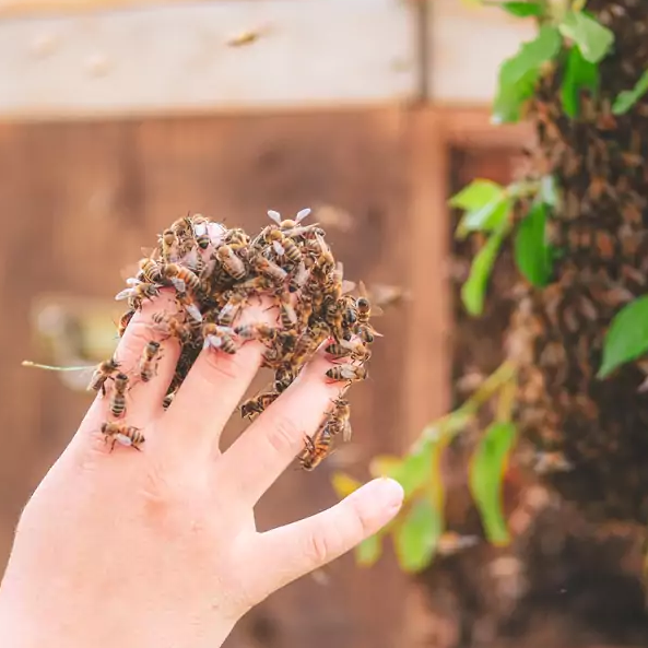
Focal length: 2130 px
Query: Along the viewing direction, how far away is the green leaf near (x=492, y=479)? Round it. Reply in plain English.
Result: In camera coordinates, the green leaf near (x=492, y=479) has a depth of 0.92 m.
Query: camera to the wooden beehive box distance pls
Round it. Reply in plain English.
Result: Along the camera's viewing axis, the wooden beehive box is 1.08 m out.
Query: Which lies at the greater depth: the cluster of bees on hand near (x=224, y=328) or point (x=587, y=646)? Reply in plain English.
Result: Measured from the camera, the farther of the cluster of bees on hand near (x=224, y=328) and point (x=587, y=646) is point (x=587, y=646).
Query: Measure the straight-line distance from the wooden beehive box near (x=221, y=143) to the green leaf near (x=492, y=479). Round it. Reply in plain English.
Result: The distance separating the wooden beehive box near (x=221, y=143) and the green leaf near (x=492, y=479) is roughly 0.26 m.
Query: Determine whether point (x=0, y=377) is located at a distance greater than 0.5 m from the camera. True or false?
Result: true
